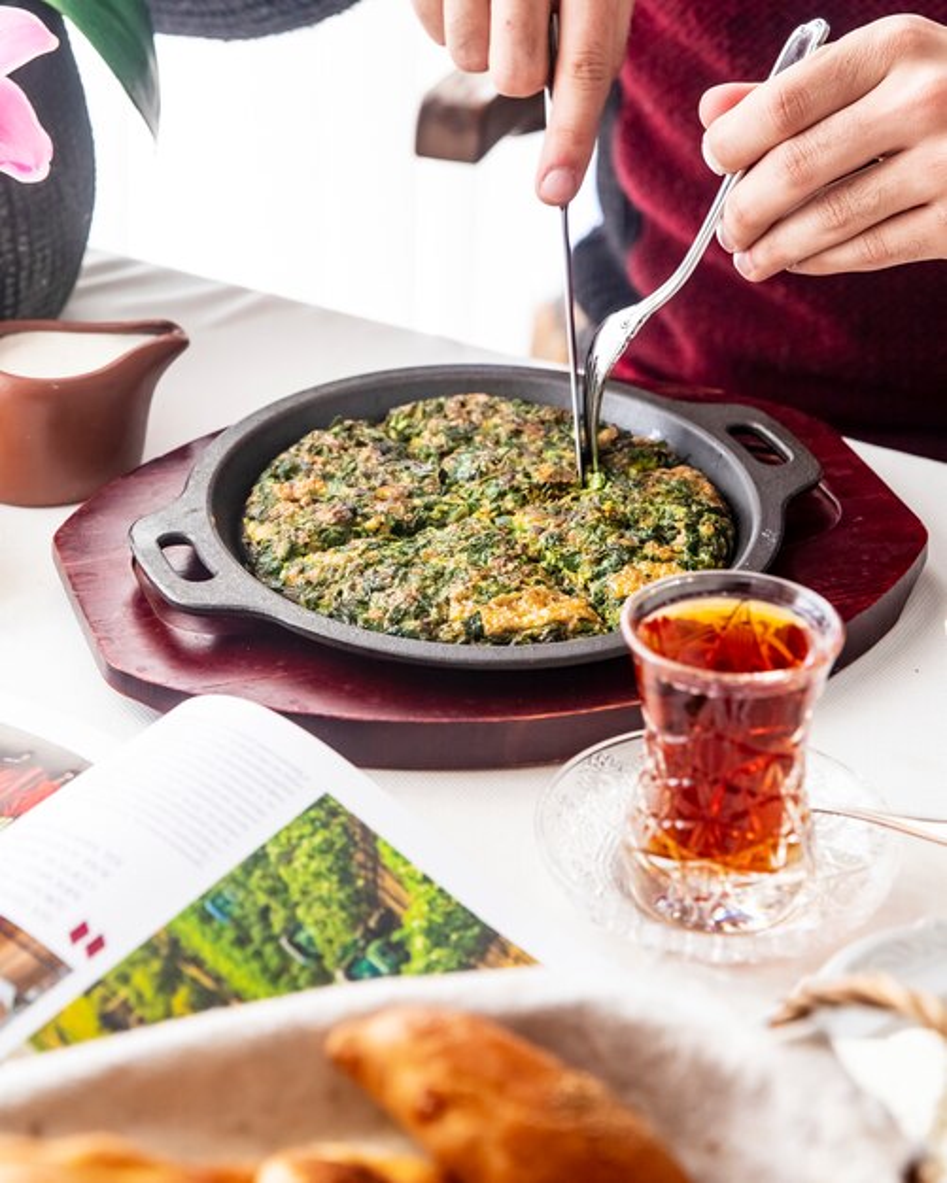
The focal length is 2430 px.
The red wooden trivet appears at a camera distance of 0.723 m.
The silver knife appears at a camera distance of 0.827 m.
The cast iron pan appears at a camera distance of 0.885 m.
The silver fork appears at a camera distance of 0.813 m.
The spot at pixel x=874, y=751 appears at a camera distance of 0.729 m.
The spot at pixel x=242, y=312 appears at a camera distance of 1.011 m.
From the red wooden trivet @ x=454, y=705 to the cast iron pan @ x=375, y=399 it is 0.195 m.
